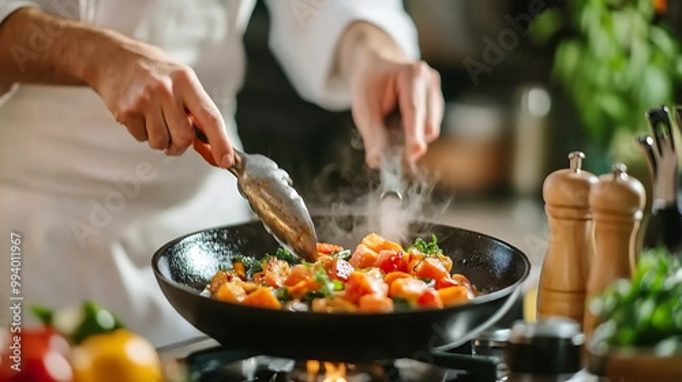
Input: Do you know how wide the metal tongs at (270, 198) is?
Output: 5 cm
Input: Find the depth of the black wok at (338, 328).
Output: 122 cm
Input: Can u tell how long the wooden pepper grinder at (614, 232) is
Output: 15 cm
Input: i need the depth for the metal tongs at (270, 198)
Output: 141 cm
